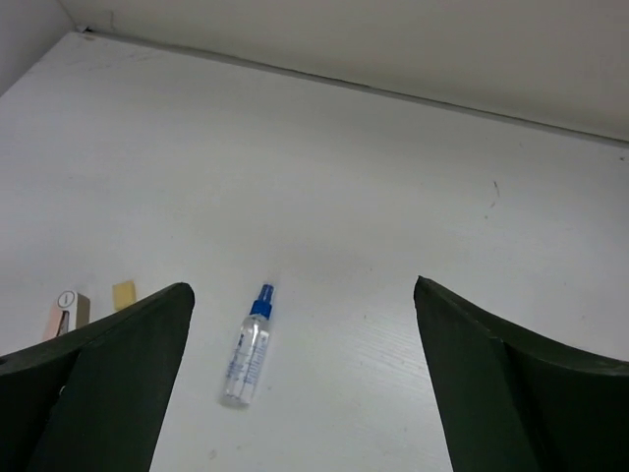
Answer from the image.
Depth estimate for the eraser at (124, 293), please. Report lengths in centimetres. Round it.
47 centimetres.
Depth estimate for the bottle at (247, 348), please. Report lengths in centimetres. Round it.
43 centimetres.
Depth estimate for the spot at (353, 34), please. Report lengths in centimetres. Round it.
57 centimetres.
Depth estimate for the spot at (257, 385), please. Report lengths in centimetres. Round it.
41 centimetres.
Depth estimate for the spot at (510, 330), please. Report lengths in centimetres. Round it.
9 centimetres.
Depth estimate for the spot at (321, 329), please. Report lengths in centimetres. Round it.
44 centimetres.
